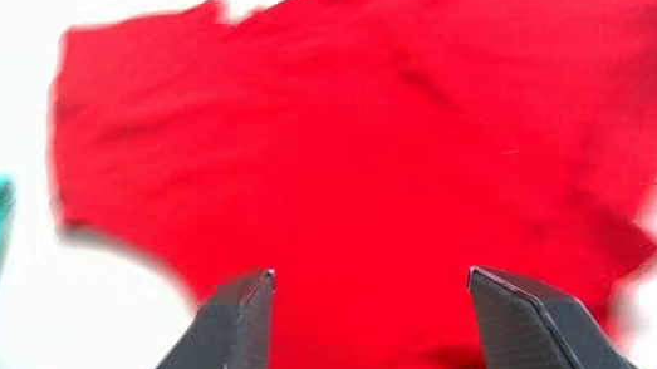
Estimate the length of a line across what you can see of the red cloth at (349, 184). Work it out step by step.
Physical size ≈ 31.0 cm
Edge pixels: (54, 99), (637, 268)
Size in pixels = sqrt((637 - 54)^2 + (268 - 99)^2) = 607 px
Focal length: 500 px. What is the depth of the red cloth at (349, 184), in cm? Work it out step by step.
Distance from the camera = focal length * physical size / size in pixels = 500 * 31.0 / 607 = 25.5 cm
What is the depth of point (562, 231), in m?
0.214
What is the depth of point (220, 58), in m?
0.312
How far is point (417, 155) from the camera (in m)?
0.252
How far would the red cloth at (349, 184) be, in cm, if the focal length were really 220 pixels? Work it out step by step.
Distance from the camera = focal length * physical size / size in pixels = 220 * 31.0 / 607 = 11.2 cm
